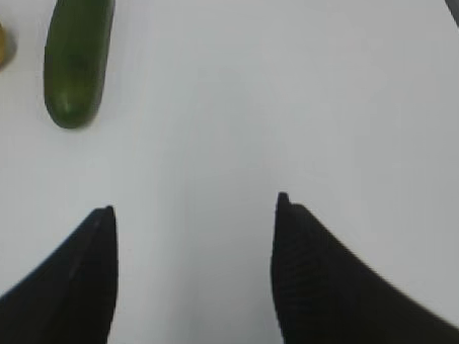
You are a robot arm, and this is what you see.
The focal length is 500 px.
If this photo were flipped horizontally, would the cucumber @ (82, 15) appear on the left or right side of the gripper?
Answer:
right
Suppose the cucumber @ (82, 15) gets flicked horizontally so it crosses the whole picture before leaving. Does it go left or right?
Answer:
right
